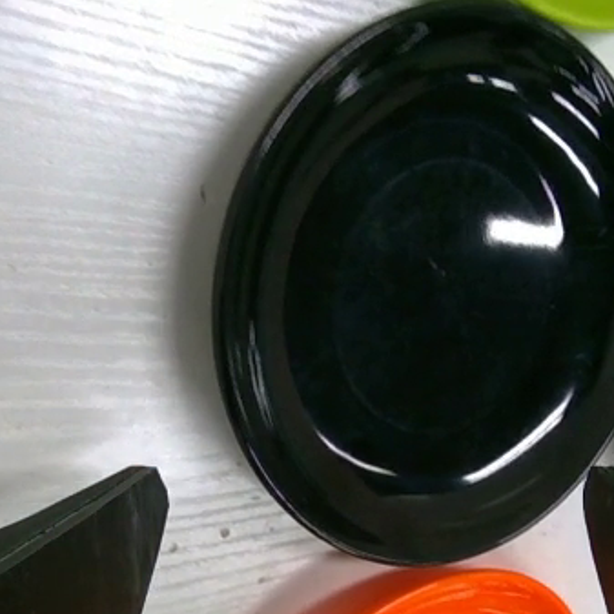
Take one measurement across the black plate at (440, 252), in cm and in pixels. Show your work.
Real span ≈ 14.7 cm
Opposite edges: (437, 4), (437, 562)
Span in pixels = 562 − 4 = 558 px
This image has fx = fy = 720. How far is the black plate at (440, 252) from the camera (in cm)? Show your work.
Distance from the camera = focal length × real span / span in pixels = 720 × 14.7 / 558 = 19.0 cm
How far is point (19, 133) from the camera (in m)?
0.14
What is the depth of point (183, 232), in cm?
16.1
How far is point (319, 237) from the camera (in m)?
0.17
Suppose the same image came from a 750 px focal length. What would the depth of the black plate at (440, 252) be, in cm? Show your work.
Distance from the camera = focal length × real span / span in pixels = 750 × 14.7 / 558 = 19.8 cm
